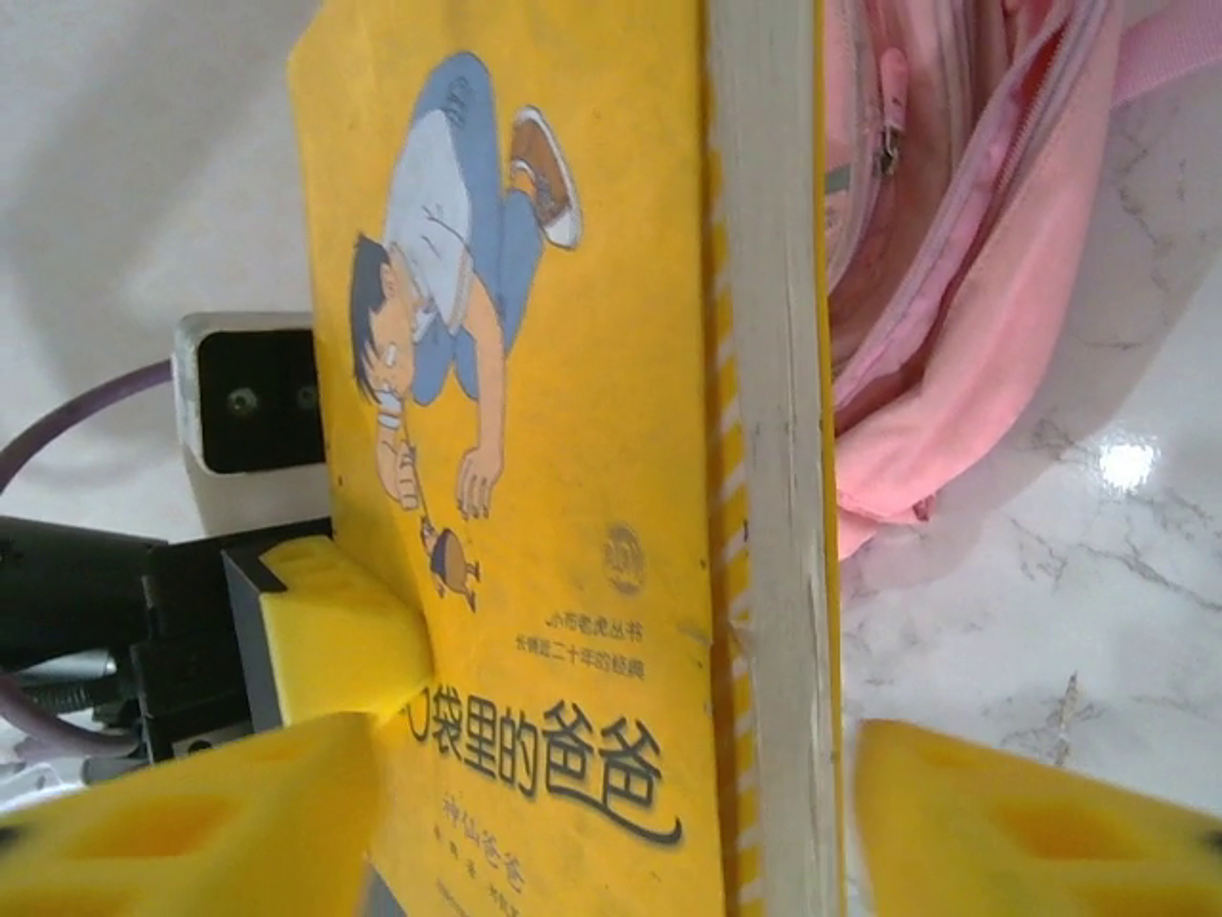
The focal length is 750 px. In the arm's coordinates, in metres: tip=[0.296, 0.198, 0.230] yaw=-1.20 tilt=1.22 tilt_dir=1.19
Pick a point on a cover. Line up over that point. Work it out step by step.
Cover: at (554, 478)
Going straight down, the gripper lands at: (658, 752)
Error right in the image ≈ -0.011 m
Error up in the image ≈ 0.038 m
Image right, in the arm's axes = (cos(yaw), sin(yaw)) = (cos(-1.20), sin(-1.20)) = (0.362, -0.932)
Image up, in the arm's axes = (-sin(yaw), cos(yaw)) = (0.932, 0.362)
Move = error right · image right + error up · image up = -0.011 · (0.362, -0.932) + 0.038 · (0.932, 0.362) = (0.031, 0.024) m
New position = tip + move = (0.296, 0.198) + (0.031, 0.024) = (0.327, 0.222) m
Distance to move = √(0.031² + 0.024²) = 0.039 m
Lined up before the move (within 0.02 m)? 0.039 ≥ 0.02, so no
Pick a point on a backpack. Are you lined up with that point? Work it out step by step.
Backpack: at (957, 249)
Going straight down, the gripper lands at: (658, 752)
Error right in the image ≈ -0.060 m, ignoring height (the point only appears right of the landing spot because of the viewpoint)
Error up in the image ≈ 0.144 m
Image right, in the arm's axes = (cos(yaw), sin(yaw)) = (cos(-1.20), sin(-1.20)) = (0.362, -0.932)
Image up, in the arm's axes = (-sin(yaw), cos(yaw)) = (0.932, 0.362)
Move = error right · image right + error up · image up = -0.060 · (0.362, -0.932) + 0.144 · (0.932, 0.362) = (0.112, 0.108) m
New position = tip + move = (0.296, 0.198) + (0.112, 0.108) = (0.408, 0.306) m
Distance to move = √(0.112² + 0.108²) = 0.156 m
Lined up (within 0.02 m)? 0.156 ≥ 0.02, so no
